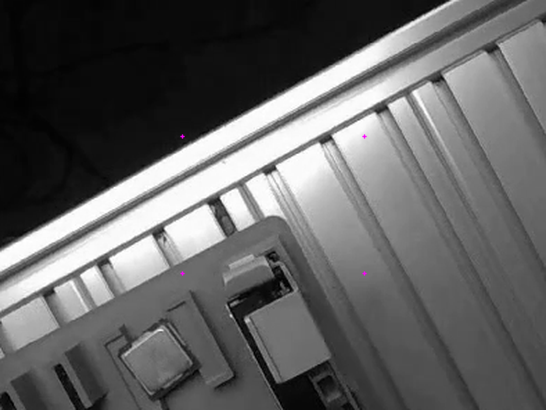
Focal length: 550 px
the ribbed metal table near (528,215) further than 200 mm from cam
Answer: Yes
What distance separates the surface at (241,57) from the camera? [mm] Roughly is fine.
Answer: 1168 mm
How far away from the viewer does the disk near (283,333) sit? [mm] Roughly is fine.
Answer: 181 mm
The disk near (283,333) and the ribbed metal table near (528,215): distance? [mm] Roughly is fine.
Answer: 228 mm
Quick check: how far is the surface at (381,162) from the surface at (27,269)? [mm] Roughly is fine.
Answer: 233 mm
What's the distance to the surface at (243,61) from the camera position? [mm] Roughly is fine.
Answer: 1168 mm
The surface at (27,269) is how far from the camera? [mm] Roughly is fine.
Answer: 344 mm
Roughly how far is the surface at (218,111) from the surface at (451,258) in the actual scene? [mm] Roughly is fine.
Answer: 884 mm
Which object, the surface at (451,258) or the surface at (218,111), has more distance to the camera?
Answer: The surface at (218,111)
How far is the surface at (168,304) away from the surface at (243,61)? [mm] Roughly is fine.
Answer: 917 mm
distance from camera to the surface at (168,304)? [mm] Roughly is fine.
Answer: 323 mm
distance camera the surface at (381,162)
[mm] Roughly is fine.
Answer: 345 mm
